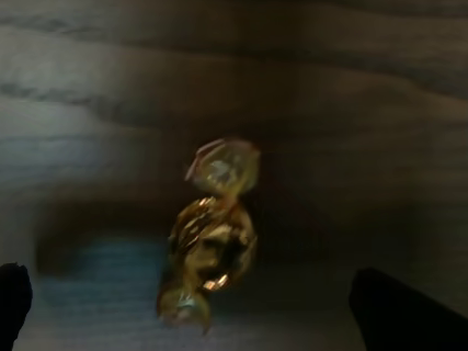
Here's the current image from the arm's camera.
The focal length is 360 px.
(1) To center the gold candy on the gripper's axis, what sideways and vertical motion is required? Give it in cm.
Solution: right: 0 cm and up: 1 cm
